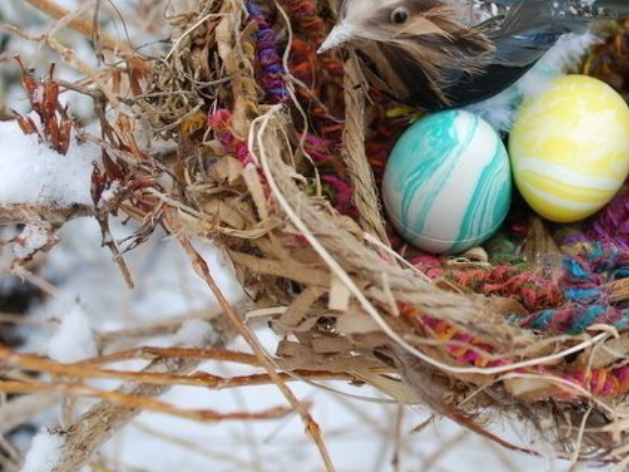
> How wide is the blue-green marbled egg near column 448, row 182, so I know how far to open the claw? (Unit: inches)
Looks like 1.6 inches.
> What's the length of the vector from the white feather near column 536, row 79 to the blue-green marbled egg near column 448, row 182? (Unit: inches)
Somewhere around 2.2 inches.
